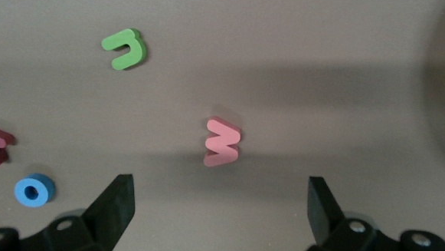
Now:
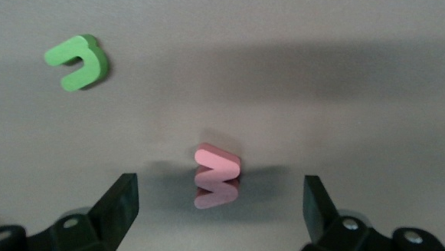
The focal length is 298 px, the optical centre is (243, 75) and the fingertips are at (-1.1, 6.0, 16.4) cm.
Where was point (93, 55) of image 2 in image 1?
[138, 44]
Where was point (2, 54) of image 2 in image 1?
[68, 39]
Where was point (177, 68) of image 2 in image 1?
[198, 58]
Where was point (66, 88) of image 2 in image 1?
[114, 67]
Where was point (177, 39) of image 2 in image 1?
[200, 36]
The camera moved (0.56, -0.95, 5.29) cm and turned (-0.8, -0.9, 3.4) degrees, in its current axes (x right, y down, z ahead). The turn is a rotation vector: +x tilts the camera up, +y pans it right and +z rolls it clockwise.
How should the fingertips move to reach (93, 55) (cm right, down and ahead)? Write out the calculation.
Same point in image 1: (138, 44)
Lens distortion: small
With the camera's turn undone = (138, 44) rotated by (0.8, 0.9, -3.4) degrees = (141, 46)
Parallax in x = 141 − 93 = 48 px
Pixels from centre = 141 − 243 = -102 px
Depth = (focal length × move right − pixels from centre × move ahead) ÷ parallax = (298 × 0.56 − (-102) × 5.29) ÷ 48 = (166.88 − (-539.58)) ÷ 48 = 706.46 ÷ 48 = 14.7 cm
Right of the camera = (x − centre x) × depth ÷ focal length = (93 − 243) × 14.7 ÷ 298 = -7.4 cm
Down from the camera = (y − centre y) × depth ÷ focal length = (55 − 75) × 14.7 ÷ 298 = -1.0 cm
From the fingertips = (right, down, depth) − fingertips = (-7.4, -1.0, 14.7) − (-1.1, 6.0, 16.4) = (-6.3, -7.0, -1.7) cm
Between the fingers? no
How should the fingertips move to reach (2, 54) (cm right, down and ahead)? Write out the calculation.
Same point in image 1: (68, 39)
Lens distortion: small
With the camera's turn undone = (68, 39) rotated by (0.8, 0.9, -3.4) degrees = (72, 45)
Parallax in x = 72 − 2 = 70 px
Pixels from centre = 72 − 243 = -171 px
Depth = (focal length × move right − pixels from centre × move ahead) ÷ parallax = (298 × 0.56 − (-171) × 5.29) ÷ 70 = (166.88 − (-904.59)) ÷ 70 = 1071.47 ÷ 70 = 15.3 cm
Right of the camera = (x − centre x) × depth ÷ focal length = (2 − 243) × 15.3 ÷ 298 = -12.4 cm
Down from the camera = (y − centre y) × depth ÷ focal length = (54 − 75) × 15.3 ÷ 298 = -1.1 cm
From the fingertips = (right, down, depth) − fingertips = (-12.4, -1.1, 15.3) − (-1.1, 6.0, 16.4) = (-11.3, -7.1, -1.1) cm
Between the fingers? no
